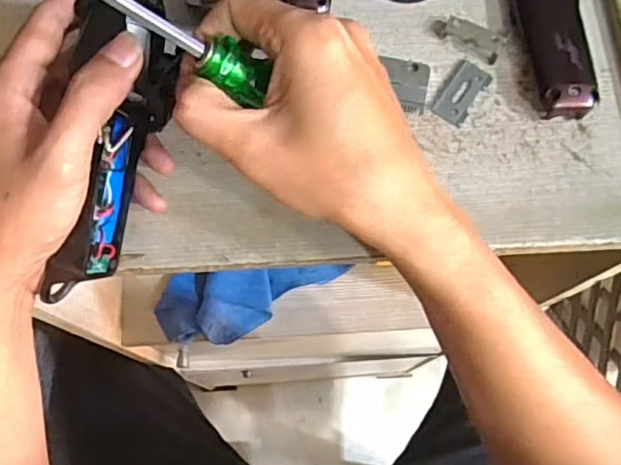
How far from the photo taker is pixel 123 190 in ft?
1.034

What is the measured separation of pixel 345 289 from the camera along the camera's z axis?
1.917ft

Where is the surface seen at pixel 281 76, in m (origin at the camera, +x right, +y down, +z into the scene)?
(-0.013, -0.066, 0.251)

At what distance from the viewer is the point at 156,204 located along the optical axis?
0.318 metres

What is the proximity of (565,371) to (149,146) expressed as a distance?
0.243m

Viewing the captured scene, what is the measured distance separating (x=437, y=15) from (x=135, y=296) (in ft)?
1.277

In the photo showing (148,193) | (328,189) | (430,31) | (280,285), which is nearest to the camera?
(328,189)

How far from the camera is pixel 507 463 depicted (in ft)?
1.100

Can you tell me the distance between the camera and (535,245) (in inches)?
12.87

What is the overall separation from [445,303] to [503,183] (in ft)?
0.322

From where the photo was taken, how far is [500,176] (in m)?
0.337

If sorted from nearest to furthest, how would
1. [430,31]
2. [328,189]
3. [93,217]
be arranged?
[328,189] → [93,217] → [430,31]

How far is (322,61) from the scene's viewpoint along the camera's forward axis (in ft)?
0.797

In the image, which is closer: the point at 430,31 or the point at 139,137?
the point at 139,137

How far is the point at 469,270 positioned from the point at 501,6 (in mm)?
192

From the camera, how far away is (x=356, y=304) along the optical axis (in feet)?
1.912

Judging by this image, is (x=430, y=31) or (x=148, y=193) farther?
(x=430, y=31)

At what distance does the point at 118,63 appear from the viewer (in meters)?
0.270

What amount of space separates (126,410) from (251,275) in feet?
0.734

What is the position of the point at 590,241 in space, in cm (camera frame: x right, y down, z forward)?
(15.2, 0.5, 32.6)

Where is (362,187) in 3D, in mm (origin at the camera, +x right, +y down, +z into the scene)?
(22, -19, 250)

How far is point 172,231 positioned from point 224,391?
88.7cm

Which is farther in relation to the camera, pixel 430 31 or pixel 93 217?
pixel 430 31
